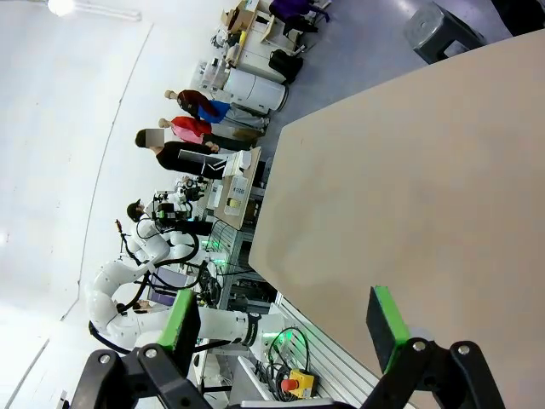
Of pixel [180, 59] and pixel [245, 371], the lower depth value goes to pixel [245, 371].
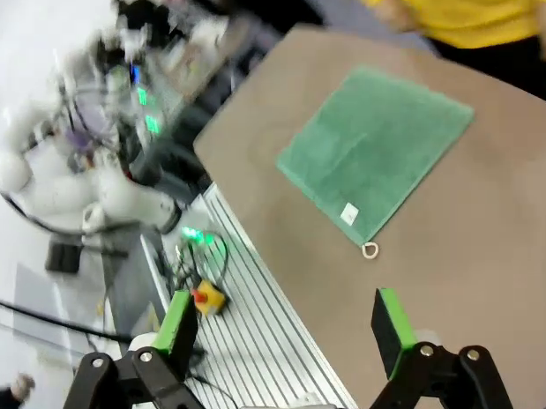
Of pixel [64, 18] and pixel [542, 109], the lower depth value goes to pixel [542, 109].
